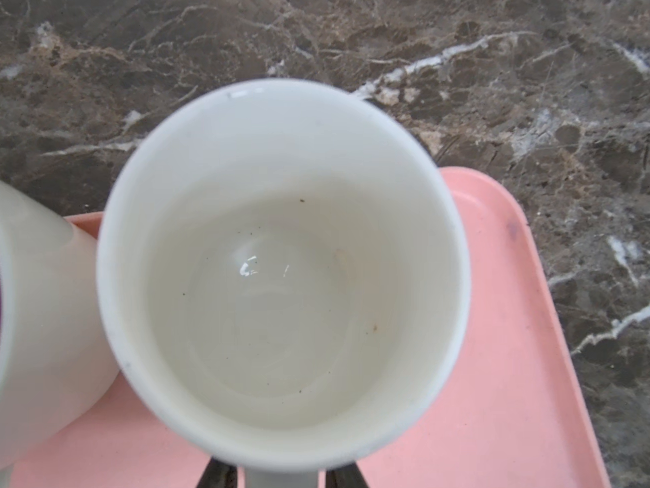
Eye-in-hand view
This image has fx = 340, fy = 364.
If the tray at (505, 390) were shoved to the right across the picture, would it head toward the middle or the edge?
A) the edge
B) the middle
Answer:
A
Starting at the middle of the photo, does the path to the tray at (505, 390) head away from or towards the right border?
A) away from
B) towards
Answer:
B
